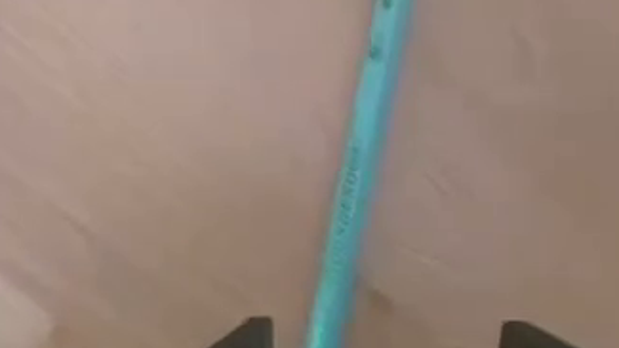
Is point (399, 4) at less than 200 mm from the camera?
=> yes
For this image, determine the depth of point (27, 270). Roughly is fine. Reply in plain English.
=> From where the picture was taken, point (27, 270) is about 121 mm away.
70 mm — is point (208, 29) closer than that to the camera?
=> no
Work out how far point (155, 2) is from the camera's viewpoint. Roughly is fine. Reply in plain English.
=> Measured from the camera, point (155, 2) is 127 mm away.
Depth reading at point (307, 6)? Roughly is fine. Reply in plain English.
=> The scene depth at point (307, 6) is 129 mm.
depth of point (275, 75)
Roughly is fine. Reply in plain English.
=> Measured from the camera, point (275, 75) is 127 mm away.
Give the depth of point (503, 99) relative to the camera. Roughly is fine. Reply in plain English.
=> From where the picture was taken, point (503, 99) is about 130 mm away.
